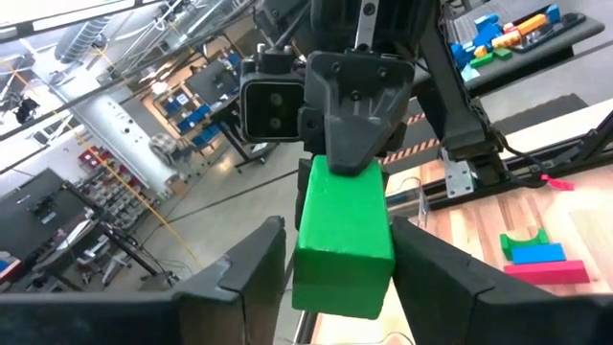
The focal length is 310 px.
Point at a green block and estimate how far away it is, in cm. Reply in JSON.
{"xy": [343, 254], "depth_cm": 9.0}
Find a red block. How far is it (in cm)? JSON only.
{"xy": [565, 272], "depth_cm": 39.2}
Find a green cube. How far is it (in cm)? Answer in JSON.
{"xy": [486, 58], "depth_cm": 85.3}
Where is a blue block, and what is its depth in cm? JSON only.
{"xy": [546, 253], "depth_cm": 41.7}
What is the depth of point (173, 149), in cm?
529.7
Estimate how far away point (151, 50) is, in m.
5.01
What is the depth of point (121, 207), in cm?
483.6
